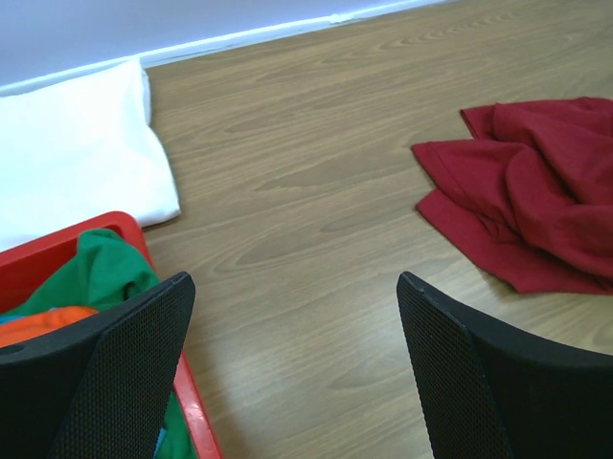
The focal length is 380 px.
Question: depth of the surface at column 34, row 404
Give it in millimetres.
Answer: About 65mm.

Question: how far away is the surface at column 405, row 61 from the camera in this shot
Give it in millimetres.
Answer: About 527mm.

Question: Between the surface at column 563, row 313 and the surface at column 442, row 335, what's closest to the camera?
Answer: The surface at column 442, row 335.

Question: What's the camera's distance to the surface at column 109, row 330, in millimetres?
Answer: About 88mm.

